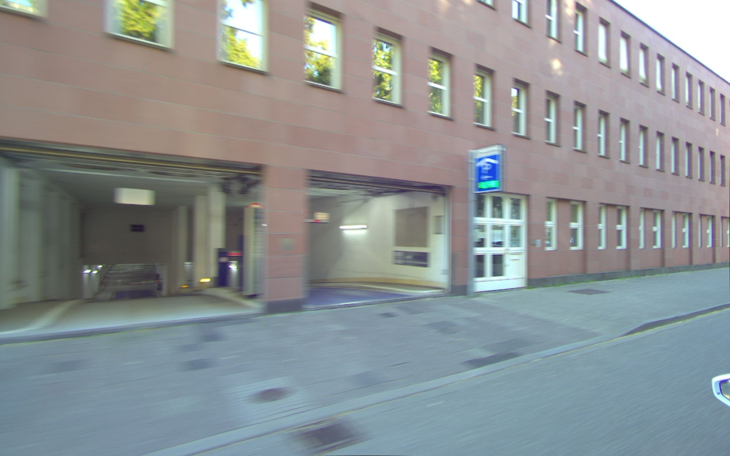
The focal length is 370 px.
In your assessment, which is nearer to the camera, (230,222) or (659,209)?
(659,209)

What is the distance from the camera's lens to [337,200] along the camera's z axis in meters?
14.0

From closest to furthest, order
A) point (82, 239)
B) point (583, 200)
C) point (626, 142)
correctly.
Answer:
1. point (583, 200)
2. point (626, 142)
3. point (82, 239)

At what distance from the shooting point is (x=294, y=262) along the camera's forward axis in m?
6.73

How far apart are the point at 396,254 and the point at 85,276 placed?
73.4 ft

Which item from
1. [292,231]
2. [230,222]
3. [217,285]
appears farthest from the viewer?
[230,222]

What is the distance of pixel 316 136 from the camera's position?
6912 millimetres

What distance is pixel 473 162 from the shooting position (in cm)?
870

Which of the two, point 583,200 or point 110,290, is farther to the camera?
point 110,290

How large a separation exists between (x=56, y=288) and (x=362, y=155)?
1164cm

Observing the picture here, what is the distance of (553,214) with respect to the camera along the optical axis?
11.4m

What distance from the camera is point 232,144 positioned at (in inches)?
241

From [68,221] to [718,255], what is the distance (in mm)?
30469

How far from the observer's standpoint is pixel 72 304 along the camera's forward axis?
8112mm

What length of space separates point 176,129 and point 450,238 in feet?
19.9

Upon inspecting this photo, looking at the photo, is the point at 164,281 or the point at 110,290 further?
the point at 110,290

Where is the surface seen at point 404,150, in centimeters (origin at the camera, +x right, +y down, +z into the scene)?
(78, -166, 807)

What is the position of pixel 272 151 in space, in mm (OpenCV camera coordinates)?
(-1661, -1319, 6485)

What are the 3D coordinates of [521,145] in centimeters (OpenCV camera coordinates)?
(424, -227, 1035)

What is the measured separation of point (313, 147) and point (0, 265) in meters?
6.10

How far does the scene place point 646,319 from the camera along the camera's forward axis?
21.9 feet

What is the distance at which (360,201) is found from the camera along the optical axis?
1260cm

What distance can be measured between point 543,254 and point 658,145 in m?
9.20
